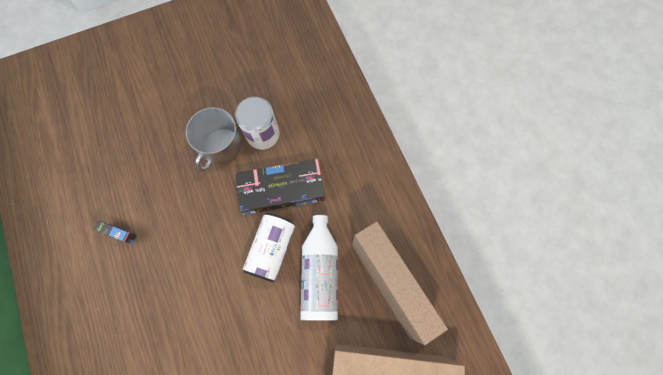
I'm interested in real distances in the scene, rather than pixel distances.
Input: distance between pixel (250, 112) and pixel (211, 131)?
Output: 14.7cm
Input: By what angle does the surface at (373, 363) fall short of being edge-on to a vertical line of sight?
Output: 90 deg
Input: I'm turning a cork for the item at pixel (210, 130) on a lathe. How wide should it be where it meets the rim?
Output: 9.6cm
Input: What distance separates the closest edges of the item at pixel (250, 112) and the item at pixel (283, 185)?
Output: 5.3cm
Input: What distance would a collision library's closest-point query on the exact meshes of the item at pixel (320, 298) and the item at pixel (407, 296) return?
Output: 3.0cm
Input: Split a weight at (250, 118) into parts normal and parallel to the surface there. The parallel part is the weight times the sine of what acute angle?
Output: 0 deg
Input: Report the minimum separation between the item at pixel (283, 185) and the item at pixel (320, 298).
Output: 3.7cm
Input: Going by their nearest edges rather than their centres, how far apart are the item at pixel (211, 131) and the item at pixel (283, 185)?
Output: 3.5cm
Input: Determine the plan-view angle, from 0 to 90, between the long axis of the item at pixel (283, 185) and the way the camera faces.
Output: 82 deg
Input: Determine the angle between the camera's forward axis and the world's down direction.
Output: 16 deg
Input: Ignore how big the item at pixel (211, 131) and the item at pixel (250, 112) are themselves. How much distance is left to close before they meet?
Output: 0.5cm
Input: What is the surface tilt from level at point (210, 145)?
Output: 0 deg
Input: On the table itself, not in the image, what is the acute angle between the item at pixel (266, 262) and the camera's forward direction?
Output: 21 deg
